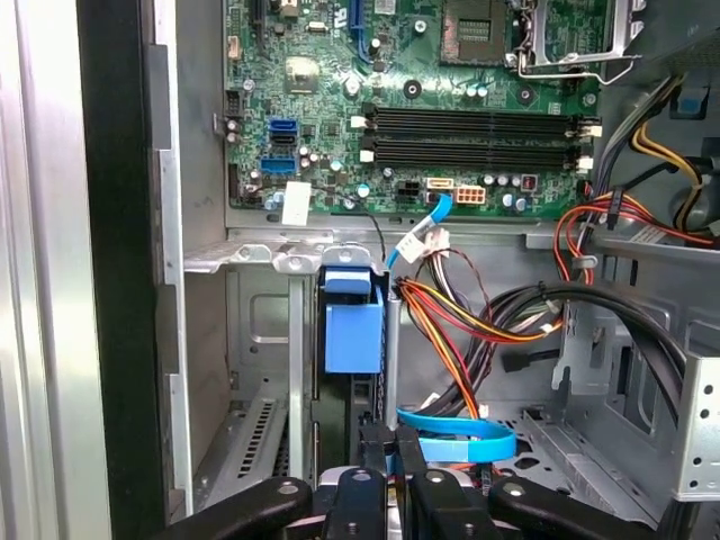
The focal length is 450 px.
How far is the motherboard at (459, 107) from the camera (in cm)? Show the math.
Physical size ≈ 24.6 cm
Opposite edges: (225, 104), (595, 110)
Apparent size = sqrt((595 - 225)^2 + (110 - 104)^2) = 370 px
Distance from the camera = focal length * physical size / apparent size = 450 * 24.6 / 370 = 29.9 cm
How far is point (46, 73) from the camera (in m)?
0.30
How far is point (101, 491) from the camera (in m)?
0.35
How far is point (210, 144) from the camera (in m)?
0.27
